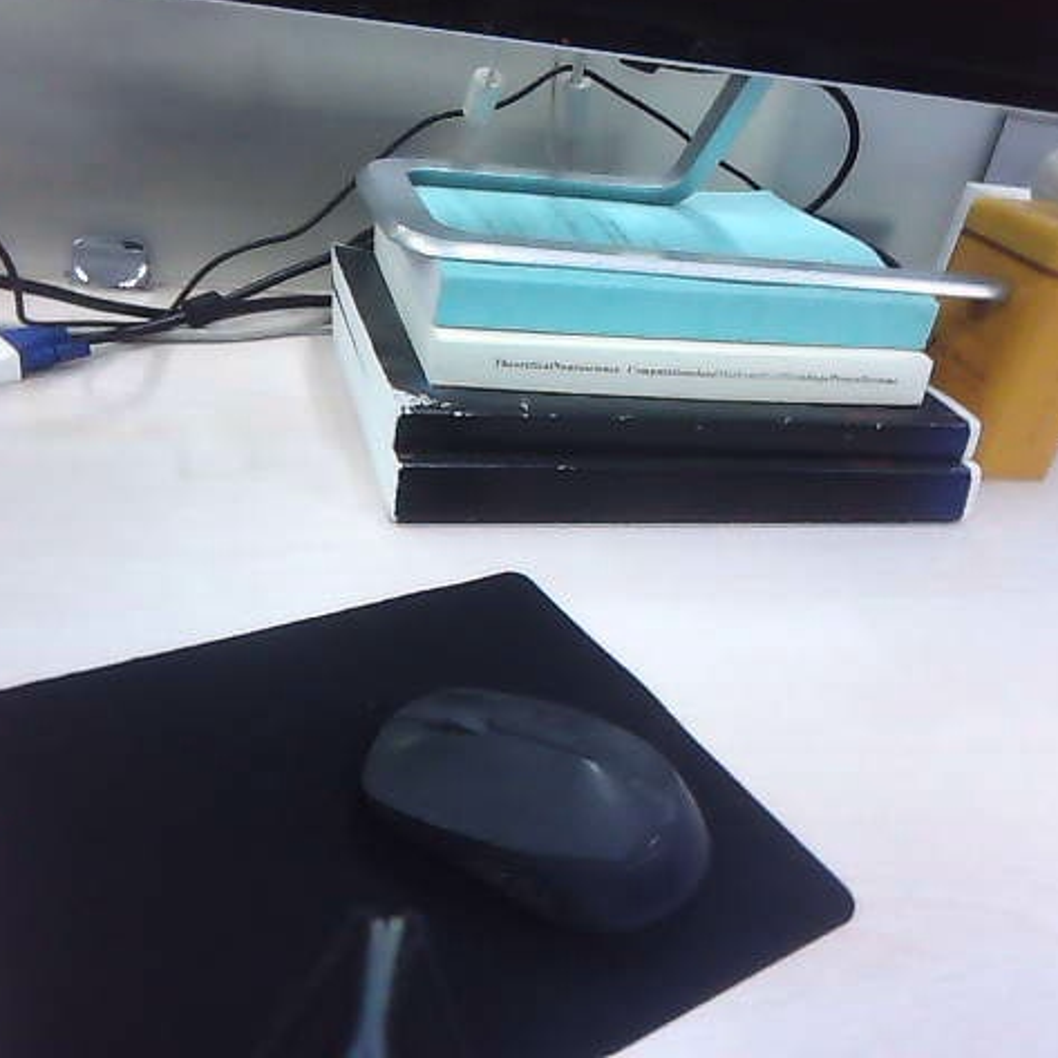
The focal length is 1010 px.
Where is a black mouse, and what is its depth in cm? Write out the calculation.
Position in the image: (526, 790)
Edge pixels: (391, 718), (698, 885)
Size in pixels = sqrt((698 - 391)**2 + (885 - 718)**2) = 349 px
Real size ~ 9.4 cm
Depth = focal length * real size / size in pixels = 1010 * 9.4 / 349 = 27.2 cm
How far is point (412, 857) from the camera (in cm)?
28.1
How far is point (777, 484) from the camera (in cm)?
47.3
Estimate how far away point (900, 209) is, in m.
0.71
